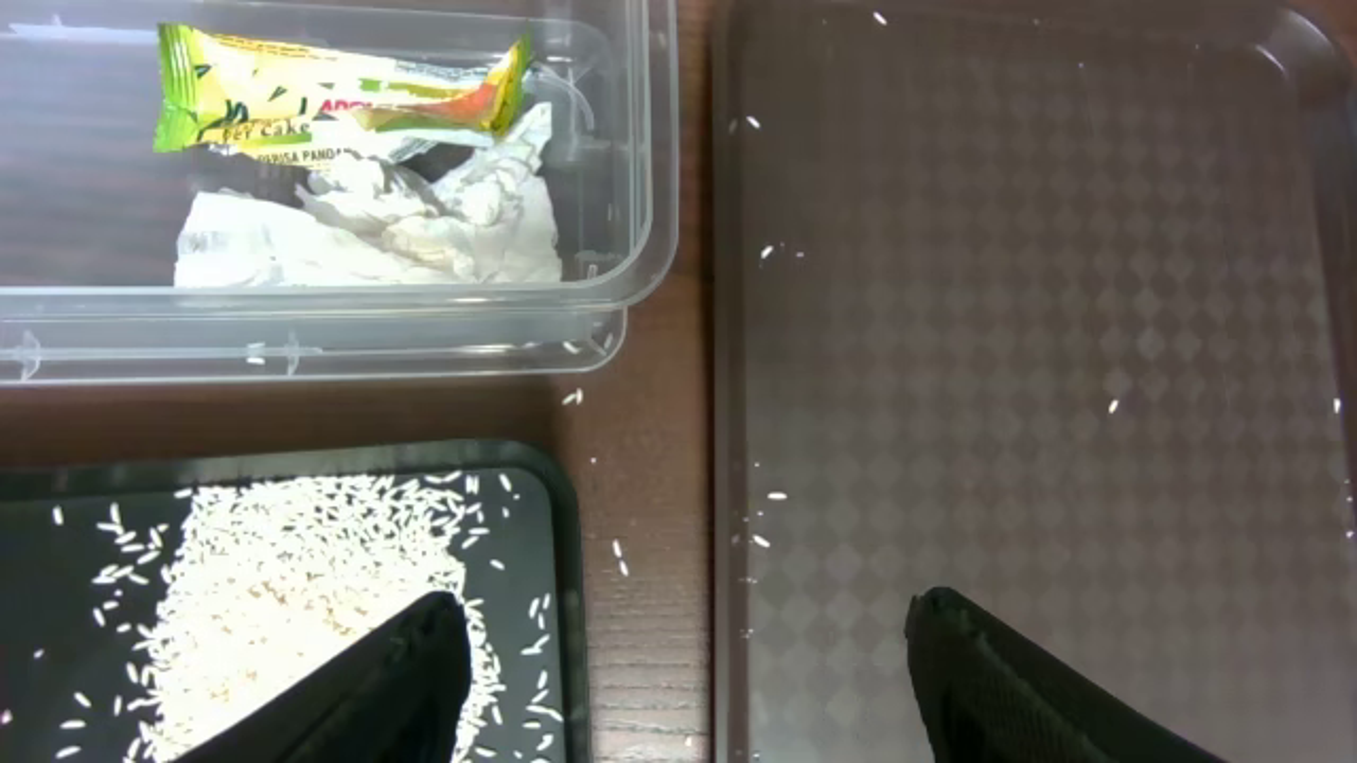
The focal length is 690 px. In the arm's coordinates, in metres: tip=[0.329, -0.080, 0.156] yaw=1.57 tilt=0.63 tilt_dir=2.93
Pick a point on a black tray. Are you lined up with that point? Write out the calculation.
Black tray: pixel (543, 509)
Going straight down, the gripper lands at: (612, 539)
Error right in the picture ≈ -0.025 m
Error up in the picture ≈ 0.011 m
Picture right, in the arm's axes = (cos(yaw), sin(yaw)) = (cos(1.57), sin(1.57)) = (0.001, 1.000)
Picture up, in the arm's axes = (-sin(yaw), cos(yaw)) = (-1.000, 0.001)
Move = error right * picture right + error up * picture up = -0.025 * (0.001, 1.000) + 0.011 * (-1.000, 0.001) = (-0.011, -0.025) m
New position = tip + move = (0.329, -0.080) + (-0.011, -0.025) = (0.318, -0.105) m
Distance to move = sqrt((-0.011)^2 + (-0.025)^2) = 0.027 m
Lined up (within 0.02 m)? 0.027 >= 0.02, so no
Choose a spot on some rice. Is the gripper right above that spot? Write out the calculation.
Rice: pixel (257, 594)
Going straight down, the gripper lands at: (612, 539)
Error right in the picture ≈ -0.120 m
Error up in the picture ≈ -0.019 m
Picture right, in the arm's axes = (cos(yaw), sin(yaw)) = (cos(1.57), sin(1.57)) = (0.001, 1.000)
Picture up, in the arm's axes = (-sin(yaw), cos(yaw)) = (-1.000, 0.001)
Move = error right * picture right + error up * picture up = -0.120 * (0.001, 1.000) + (-0.019) * (-1.000, 0.001) = (0.019, -0.120) m
New position = tip + move = (0.329, -0.080) + (0.019, -0.120) = (0.348, -0.200) m
Distance to move = sqrt(0.019^2 + (-0.120)^2) = 0.121 m
Lined up (within 0.02 m)? 0.121 >= 0.02, so no
